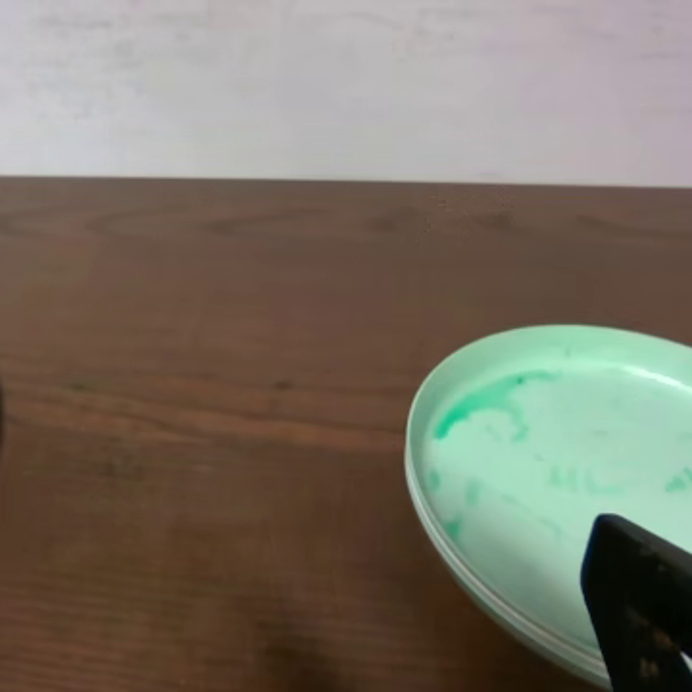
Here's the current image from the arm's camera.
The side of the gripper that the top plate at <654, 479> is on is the right.
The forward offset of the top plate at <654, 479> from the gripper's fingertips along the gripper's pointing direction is 0.15 m.
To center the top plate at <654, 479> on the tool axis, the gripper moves 0.17 m to the right and 0.10 m down.
